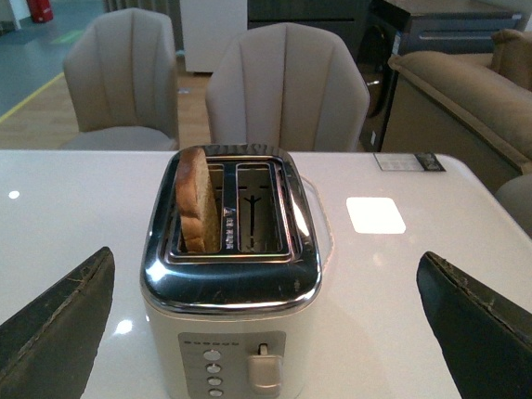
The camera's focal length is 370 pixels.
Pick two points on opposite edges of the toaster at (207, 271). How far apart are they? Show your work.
Actual size ≈ 14.6 cm
Opposite edges: (140, 271), (320, 271)
Size in pixels = 320 - 140 = 180 px
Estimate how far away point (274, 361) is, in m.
0.293
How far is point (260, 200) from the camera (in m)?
0.460
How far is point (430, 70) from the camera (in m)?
1.511
